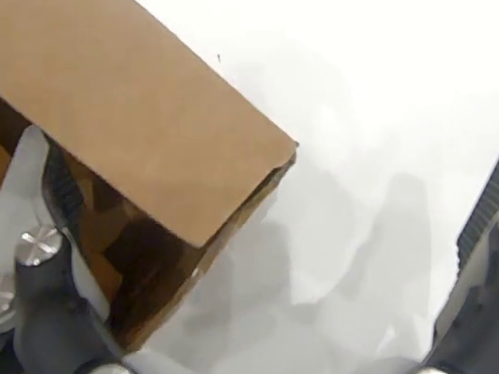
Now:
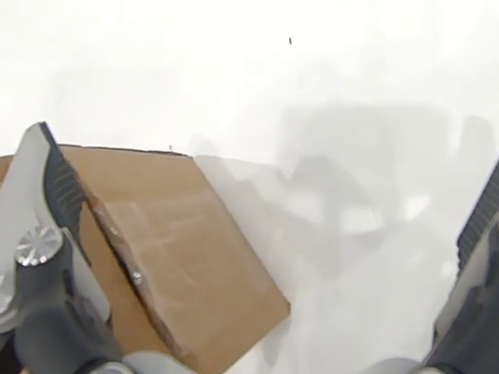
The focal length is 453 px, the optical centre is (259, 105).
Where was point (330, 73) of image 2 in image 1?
[389, 19]
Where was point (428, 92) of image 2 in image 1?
[473, 46]
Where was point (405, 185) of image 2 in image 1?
[456, 114]
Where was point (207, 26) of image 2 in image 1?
out of view
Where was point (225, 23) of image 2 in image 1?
out of view
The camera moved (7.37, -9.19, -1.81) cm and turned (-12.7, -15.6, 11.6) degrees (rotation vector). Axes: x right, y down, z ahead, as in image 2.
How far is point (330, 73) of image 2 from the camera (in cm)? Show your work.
Same point in image 1: (389, 19)
Lens distortion: small
Corrected for the turn = (389, 19) rotated by (12.7, 15.6, -11.6) degrees = (519, -156)
Shift in y = -156 − 73 = -229 px
Pixels from centre = -156 − 105 = -261 px
Depth = (focal length × move down − pixels from centre × move ahead) / shift = (453 × (-9.19) − (-261) × (-1.81)) / (-229) = (-4163.07 − 472.41) / (-229) = -4635.48 / (-229) = 20.2 cm
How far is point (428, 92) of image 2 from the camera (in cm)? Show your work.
Same point in image 1: (473, 46)
Lens distortion: small
Corrected for the turn = (473, 46) rotated by (12.7, 15.6, -11.6) degrees = (642, -154)
Shift in y = -154 − 92 = -246 px
Pixels from centre = -154 − 105 = -259 px
Depth = (focal length × move down − pixels from centre × move ahead) / shift = (453 × (-9.19) − (-259) × (-1.81)) / (-246) = (-4163.07 − 468.79) / (-246) = -4631.86 / (-246) = 18.8 cm
